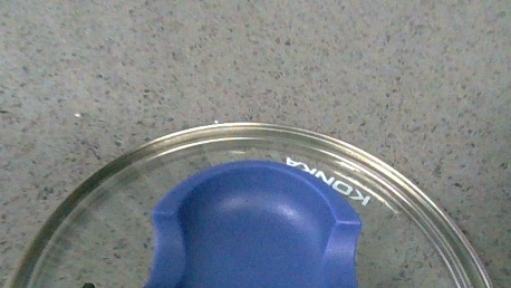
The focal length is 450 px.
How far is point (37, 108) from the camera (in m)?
0.213
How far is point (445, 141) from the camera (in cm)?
19.8
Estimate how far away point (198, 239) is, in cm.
11.4
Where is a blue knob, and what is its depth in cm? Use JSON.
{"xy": [252, 275], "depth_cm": 11.3}
